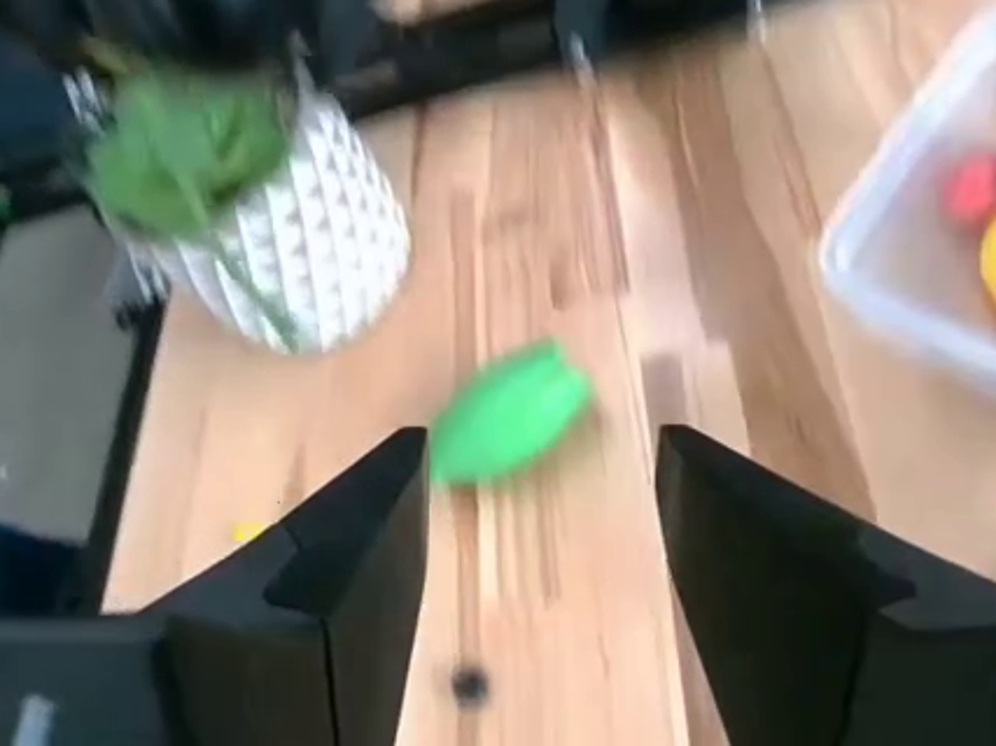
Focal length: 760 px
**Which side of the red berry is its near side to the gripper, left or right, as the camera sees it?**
left

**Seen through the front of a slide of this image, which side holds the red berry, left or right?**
right

